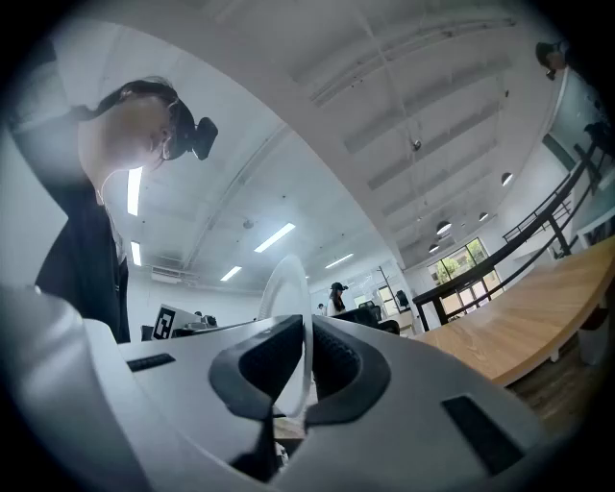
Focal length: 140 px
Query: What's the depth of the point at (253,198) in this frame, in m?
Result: 3.171
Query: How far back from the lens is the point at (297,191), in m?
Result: 3.328
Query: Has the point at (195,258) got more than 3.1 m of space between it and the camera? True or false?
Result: True.
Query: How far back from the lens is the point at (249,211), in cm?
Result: 349.1
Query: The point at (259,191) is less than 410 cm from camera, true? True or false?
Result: True.
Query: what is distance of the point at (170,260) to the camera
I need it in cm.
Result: 372.4
